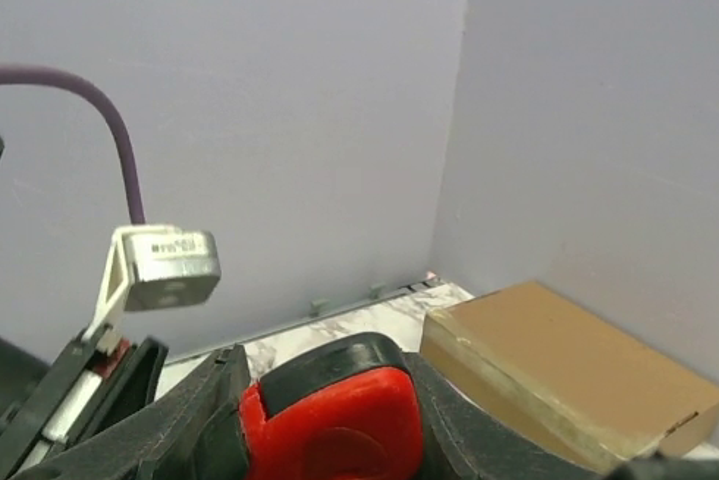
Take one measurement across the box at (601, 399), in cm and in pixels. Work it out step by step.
Real span ≈ 28.5 cm
Edge pixels: (442, 308), (689, 450)
Apparent span = √((689 − 442)² + (450 − 308)²) = 285 px
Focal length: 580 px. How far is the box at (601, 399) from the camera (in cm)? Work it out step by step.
Depth = focal length × real span ÷ apparent span = 580 × 28.5 ÷ 285 = 58.0 cm
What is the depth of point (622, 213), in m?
0.630
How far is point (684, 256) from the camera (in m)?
0.586
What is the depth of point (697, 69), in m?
0.530
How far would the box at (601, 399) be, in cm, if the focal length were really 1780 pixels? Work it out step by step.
Depth = focal length × real span ÷ apparent span = 1780 × 28.5 ÷ 285 = 178.0 cm
